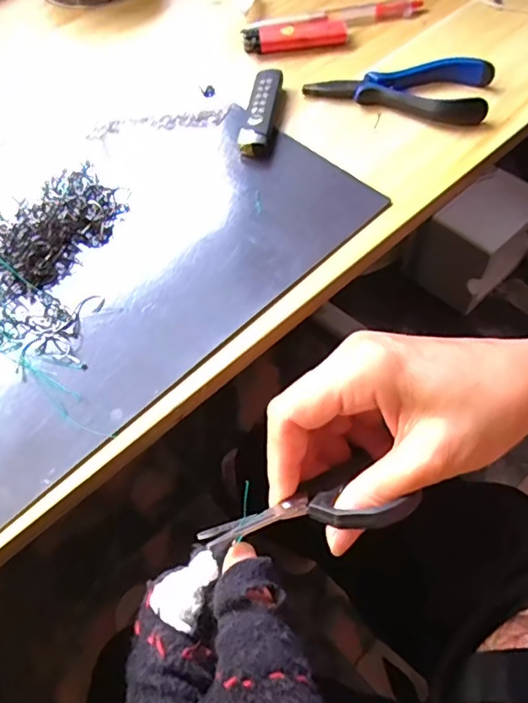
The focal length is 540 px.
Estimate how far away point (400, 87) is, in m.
0.365
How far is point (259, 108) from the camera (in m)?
0.363
